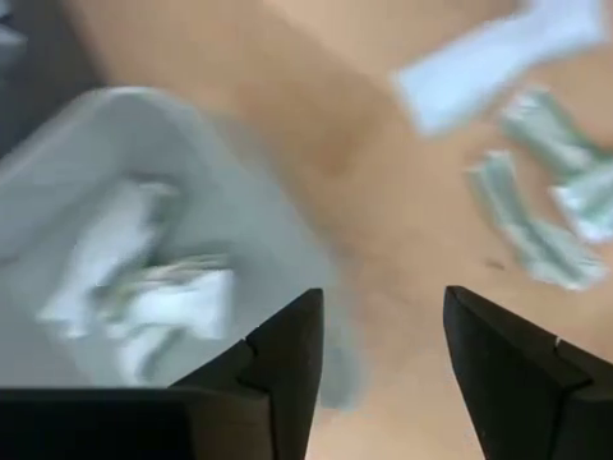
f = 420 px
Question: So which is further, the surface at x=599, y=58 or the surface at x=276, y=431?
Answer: The surface at x=599, y=58

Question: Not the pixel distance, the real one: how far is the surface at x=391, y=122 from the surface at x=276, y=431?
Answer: About 0.165 m

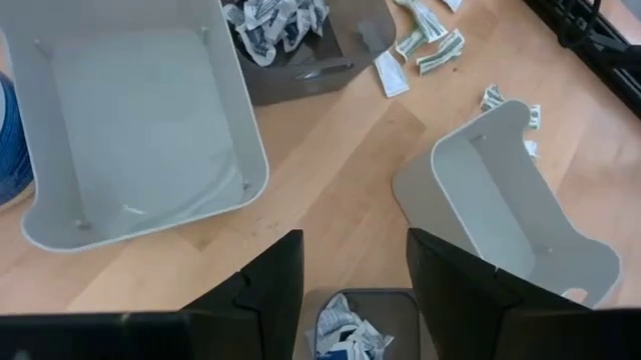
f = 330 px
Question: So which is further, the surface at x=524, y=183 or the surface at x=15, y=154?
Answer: The surface at x=524, y=183

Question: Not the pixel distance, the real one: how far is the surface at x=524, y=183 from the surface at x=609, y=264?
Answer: About 0.104 m

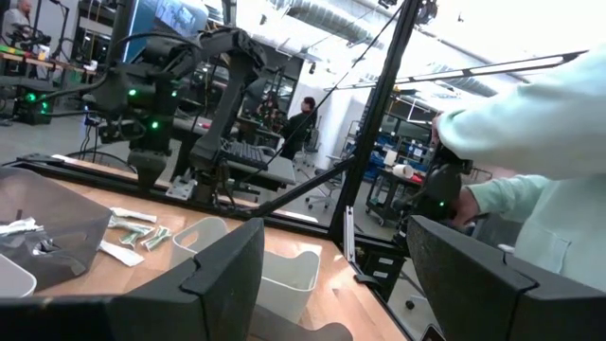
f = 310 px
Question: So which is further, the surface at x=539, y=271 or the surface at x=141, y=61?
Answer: The surface at x=141, y=61

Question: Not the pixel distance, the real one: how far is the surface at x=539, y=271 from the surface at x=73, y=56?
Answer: About 5.382 m

